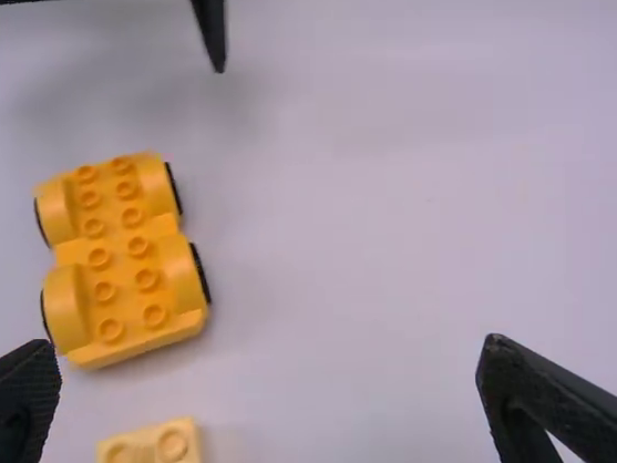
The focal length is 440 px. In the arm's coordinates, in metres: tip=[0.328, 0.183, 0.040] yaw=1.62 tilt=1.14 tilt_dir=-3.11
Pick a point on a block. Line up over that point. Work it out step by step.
Block: at (151, 443)
Where the gripper would land: (262, 436)
Gap right in the picture ≈ -0.035 m
Gap up in the picture ≈ -0.005 m
Picture right, in the arm's axes = (cos(yaw), sin(yaw)) = (cos(1.62), sin(1.62)) = (-0.049, 0.999)
Picture up, in the arm's axes = (-sin(yaw), cos(yaw)) = (-0.999, -0.049)
Move = gap right · picture right + gap up · picture up = -0.035 · (-0.049, 0.999) + (-0.005) · (-0.999, -0.049) = (0.007, -0.035) m
Goal = tip + move = (0.328, 0.183) + (0.007, -0.035) = (0.335, 0.148) m
Length of the move = √(0.007² + (-0.035)²) = 0.036 m
Lined up to begin with (within 0.02 m)? 0.036 ≥ 0.02, so no
